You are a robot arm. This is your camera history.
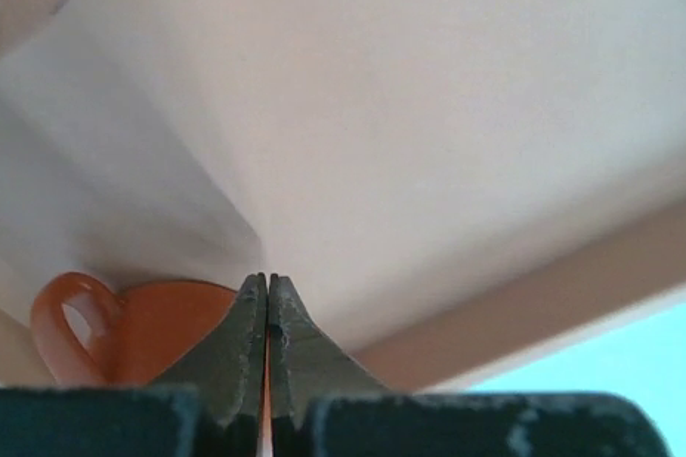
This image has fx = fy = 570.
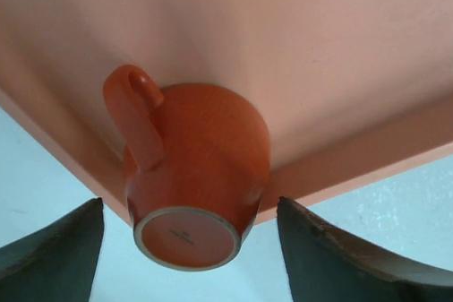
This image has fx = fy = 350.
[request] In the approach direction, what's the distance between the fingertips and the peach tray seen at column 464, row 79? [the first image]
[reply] 21 mm
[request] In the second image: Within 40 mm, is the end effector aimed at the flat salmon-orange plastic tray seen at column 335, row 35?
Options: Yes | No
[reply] No
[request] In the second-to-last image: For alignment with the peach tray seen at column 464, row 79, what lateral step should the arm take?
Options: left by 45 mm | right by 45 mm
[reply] right by 45 mm
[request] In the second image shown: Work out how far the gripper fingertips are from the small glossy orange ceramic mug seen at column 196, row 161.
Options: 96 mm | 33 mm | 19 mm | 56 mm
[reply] 33 mm
